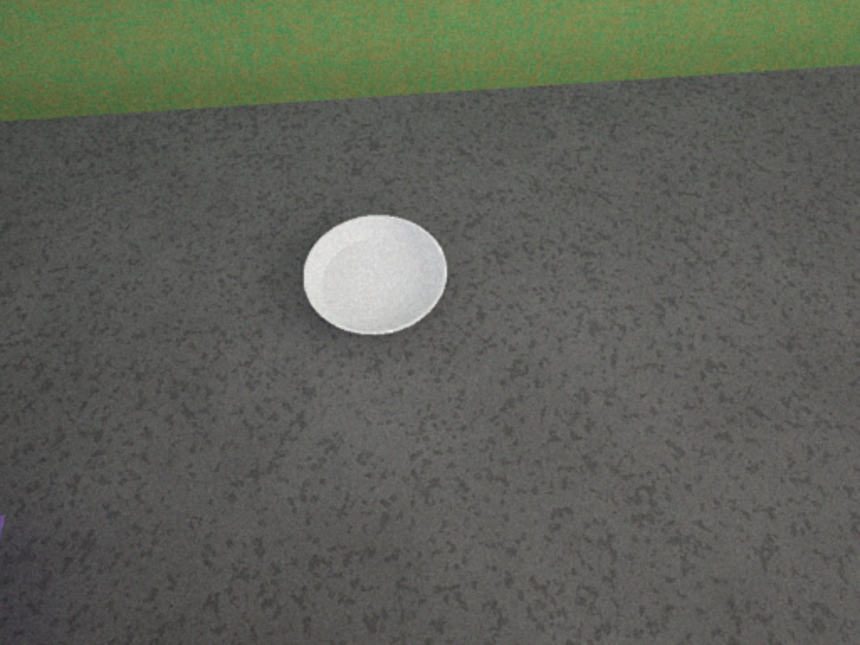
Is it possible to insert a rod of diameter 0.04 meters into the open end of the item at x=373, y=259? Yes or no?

Yes

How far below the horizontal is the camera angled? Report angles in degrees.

61°

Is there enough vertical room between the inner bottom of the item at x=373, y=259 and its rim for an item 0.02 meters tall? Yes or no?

No

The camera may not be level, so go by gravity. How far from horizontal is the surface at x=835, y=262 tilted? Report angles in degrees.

0°

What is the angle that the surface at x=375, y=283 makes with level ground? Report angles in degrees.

0°

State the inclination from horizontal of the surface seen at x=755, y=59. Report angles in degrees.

90°

